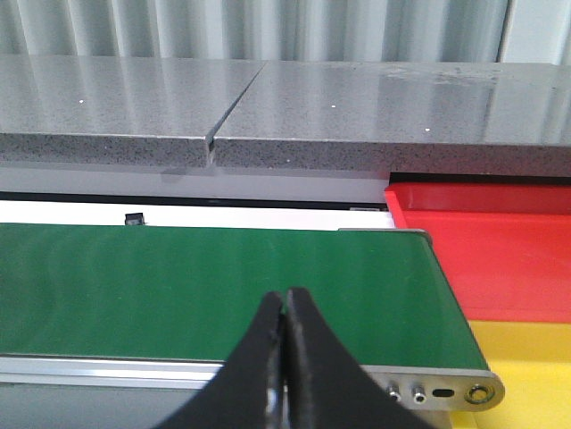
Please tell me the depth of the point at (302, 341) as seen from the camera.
8.6 cm.
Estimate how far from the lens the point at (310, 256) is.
34.2 cm.
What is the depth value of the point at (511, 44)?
97.5 cm.
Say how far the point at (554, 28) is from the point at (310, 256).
93.1 cm.
